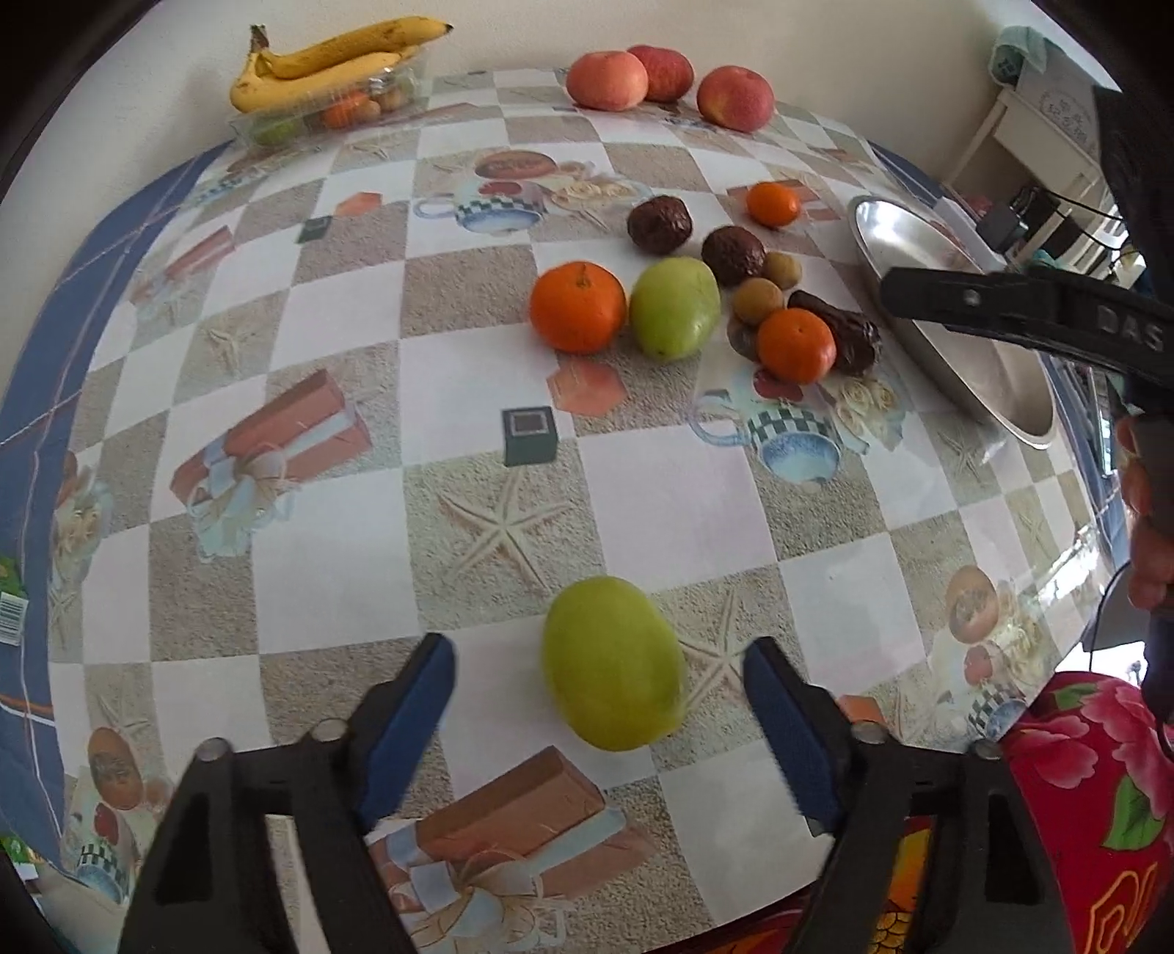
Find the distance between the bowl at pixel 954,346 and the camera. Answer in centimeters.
About 23.9 cm from the camera.
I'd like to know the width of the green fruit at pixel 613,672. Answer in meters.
About 0.037 m across.
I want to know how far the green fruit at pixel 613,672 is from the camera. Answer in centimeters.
The camera is 10.7 cm from the green fruit at pixel 613,672.
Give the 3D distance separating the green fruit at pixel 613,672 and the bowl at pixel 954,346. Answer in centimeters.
They're about 33.9 cm apart.
